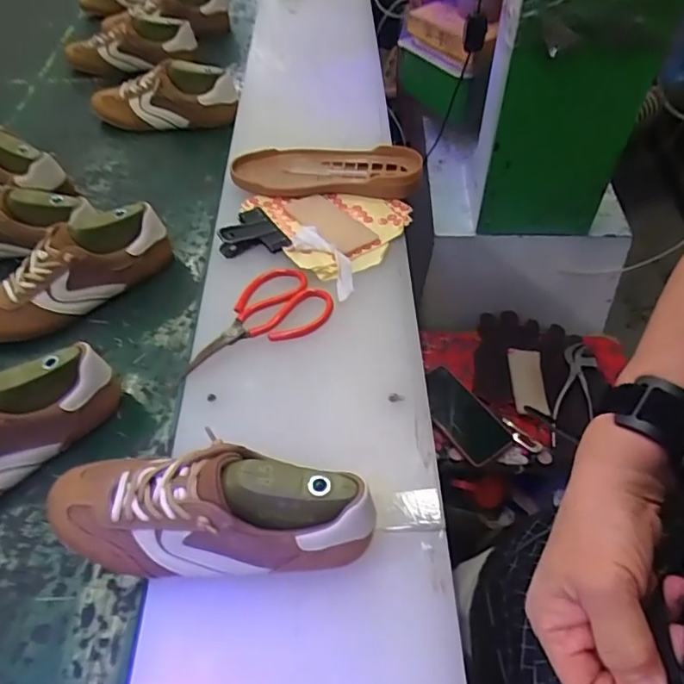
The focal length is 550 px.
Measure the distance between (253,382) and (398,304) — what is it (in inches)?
7.74

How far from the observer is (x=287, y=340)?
59.2cm

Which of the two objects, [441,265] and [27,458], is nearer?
[27,458]

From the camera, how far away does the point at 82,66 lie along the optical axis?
1.146 m

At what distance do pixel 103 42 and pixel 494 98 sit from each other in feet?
2.776

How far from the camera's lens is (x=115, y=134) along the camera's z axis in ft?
3.274

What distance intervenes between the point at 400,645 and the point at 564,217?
0.644 m

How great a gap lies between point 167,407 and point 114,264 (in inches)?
8.57

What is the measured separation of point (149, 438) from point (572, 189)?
648 mm

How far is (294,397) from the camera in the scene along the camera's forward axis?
55.6 centimetres

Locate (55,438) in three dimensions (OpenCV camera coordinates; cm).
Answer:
(-29.6, 10.0, 56.5)

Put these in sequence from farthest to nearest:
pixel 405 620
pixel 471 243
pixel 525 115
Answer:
pixel 471 243 > pixel 525 115 > pixel 405 620

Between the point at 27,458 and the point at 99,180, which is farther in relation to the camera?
the point at 99,180

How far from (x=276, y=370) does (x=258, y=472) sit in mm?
186

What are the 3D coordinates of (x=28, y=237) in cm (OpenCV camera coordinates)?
(-42.1, -14.1, 73.5)

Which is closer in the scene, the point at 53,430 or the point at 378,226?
the point at 53,430

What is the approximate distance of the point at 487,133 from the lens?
2.606 feet

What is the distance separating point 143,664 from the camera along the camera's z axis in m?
0.407

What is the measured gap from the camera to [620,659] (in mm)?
254

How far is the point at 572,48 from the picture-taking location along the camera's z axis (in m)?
0.600

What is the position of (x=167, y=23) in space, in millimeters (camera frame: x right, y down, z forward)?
(-343, -626, 1074)

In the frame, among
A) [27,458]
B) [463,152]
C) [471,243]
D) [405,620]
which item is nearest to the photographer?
[405,620]

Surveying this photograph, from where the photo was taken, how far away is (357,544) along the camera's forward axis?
0.418 m
